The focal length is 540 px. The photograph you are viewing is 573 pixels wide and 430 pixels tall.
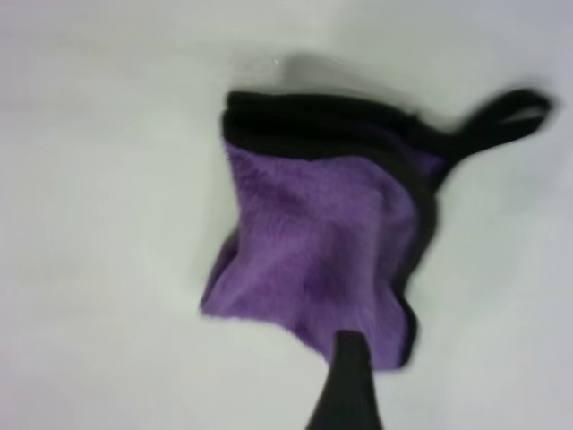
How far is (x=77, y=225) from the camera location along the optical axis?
9.42 inches

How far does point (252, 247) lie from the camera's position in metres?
0.223

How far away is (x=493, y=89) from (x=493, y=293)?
0.102m

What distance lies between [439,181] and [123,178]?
0.430 ft

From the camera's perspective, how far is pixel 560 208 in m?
0.238

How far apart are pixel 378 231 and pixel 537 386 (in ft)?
0.482

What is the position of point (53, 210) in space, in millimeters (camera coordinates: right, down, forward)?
(-98, -4, 235)

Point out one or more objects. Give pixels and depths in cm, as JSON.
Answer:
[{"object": "purple rag", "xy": [321, 250], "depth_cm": 22.9}]

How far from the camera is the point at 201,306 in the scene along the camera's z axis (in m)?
0.243

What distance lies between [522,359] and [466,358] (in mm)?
29

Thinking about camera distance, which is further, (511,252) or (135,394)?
(135,394)

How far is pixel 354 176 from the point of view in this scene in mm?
210

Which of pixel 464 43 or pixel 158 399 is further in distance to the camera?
pixel 158 399

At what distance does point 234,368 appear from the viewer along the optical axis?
28.5 centimetres

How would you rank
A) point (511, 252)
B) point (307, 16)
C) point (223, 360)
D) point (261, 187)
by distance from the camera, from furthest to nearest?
point (223, 360)
point (511, 252)
point (261, 187)
point (307, 16)

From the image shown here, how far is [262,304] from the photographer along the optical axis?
0.240 m

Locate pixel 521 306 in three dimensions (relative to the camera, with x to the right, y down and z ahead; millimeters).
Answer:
(116, 42, 266)

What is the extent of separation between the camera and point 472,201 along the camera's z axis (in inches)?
9.29
